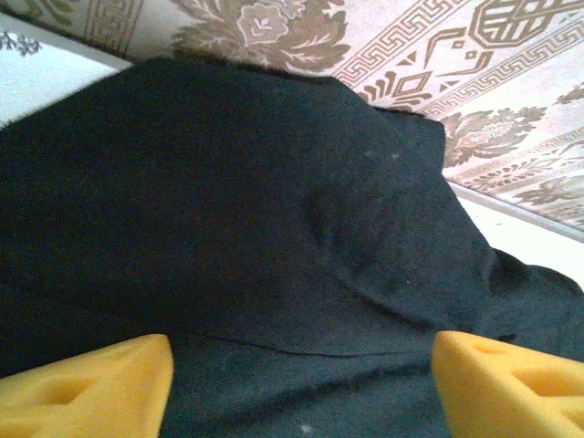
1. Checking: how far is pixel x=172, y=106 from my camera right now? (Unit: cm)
Pixel x=172, y=106 sits 12.6 cm from the camera.
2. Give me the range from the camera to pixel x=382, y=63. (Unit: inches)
The range from the camera to pixel x=382, y=63 is 5.6 in.
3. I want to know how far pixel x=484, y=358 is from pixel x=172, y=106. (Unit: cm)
From pixel x=484, y=358 to pixel x=172, y=106 it is 12.0 cm.
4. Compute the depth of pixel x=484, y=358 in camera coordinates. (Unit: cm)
The camera sees pixel x=484, y=358 at a depth of 7.3 cm.
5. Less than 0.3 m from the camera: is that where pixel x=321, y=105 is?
Yes
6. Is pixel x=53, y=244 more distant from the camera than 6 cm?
Yes
